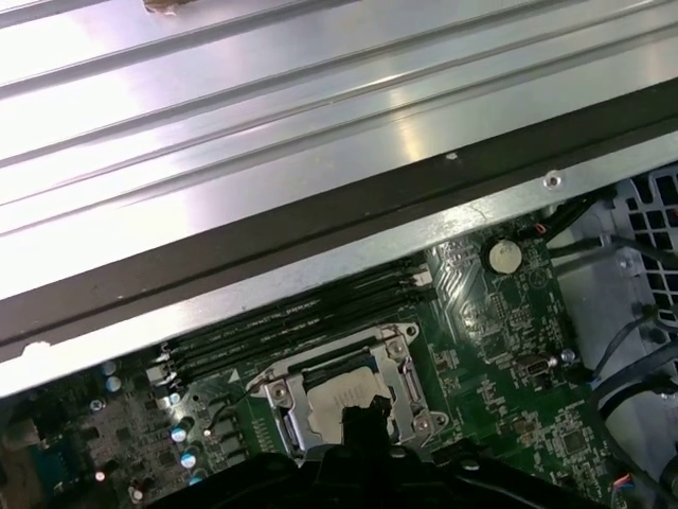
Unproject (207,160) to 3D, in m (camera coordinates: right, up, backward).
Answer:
(-0.078, 0.060, -0.251)

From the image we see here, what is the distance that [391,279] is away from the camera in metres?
0.242

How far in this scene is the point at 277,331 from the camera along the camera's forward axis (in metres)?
0.237

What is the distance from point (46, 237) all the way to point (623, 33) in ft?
1.258

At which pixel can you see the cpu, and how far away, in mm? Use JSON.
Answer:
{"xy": [340, 393], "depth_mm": 233}

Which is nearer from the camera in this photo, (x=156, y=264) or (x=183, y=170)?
(x=156, y=264)

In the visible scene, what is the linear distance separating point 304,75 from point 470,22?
0.369 feet

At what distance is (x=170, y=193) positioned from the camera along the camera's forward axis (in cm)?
24.9

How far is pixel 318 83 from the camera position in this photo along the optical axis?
0.844ft

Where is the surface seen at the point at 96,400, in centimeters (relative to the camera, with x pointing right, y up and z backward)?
(-13.2, -7.6, -22.7)

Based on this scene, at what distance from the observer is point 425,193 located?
90 mm

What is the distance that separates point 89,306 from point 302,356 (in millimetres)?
164

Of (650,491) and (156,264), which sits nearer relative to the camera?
(156,264)

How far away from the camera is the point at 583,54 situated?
0.271 metres

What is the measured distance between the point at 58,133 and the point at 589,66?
33.2 cm

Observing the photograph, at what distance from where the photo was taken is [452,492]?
0.298 ft

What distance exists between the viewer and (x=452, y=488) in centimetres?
9.2

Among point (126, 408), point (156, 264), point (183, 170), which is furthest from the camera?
point (183, 170)
